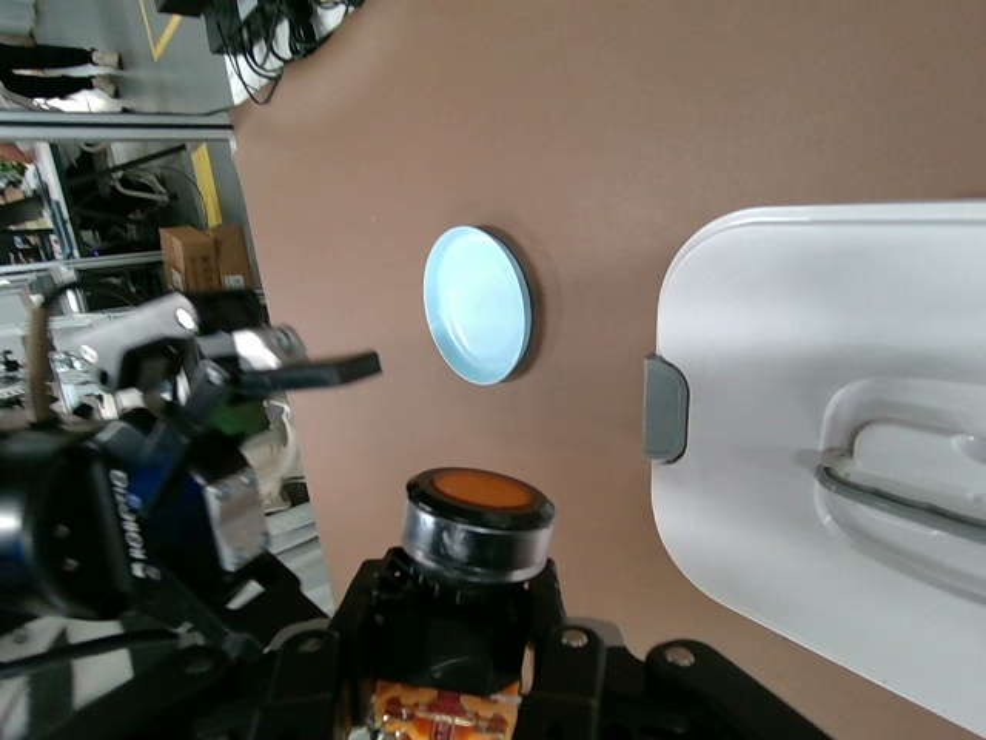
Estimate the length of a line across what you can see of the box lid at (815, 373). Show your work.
Physical span ≈ 23.2 cm
Edges: (815, 207), (815, 649)
Span in pixels = 649 - 207 = 442 px
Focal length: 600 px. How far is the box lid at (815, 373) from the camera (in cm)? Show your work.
Depth = focal length · physical span / span in pixels = 600 · 23.2 / 442 = 31.5 cm
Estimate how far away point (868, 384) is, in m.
0.27
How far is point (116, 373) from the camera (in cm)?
22.3
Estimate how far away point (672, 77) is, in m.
0.47
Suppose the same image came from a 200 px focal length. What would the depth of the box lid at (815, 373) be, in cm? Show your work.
Depth = focal length · physical span / span in pixels = 200 · 23.2 / 442 = 10.5 cm
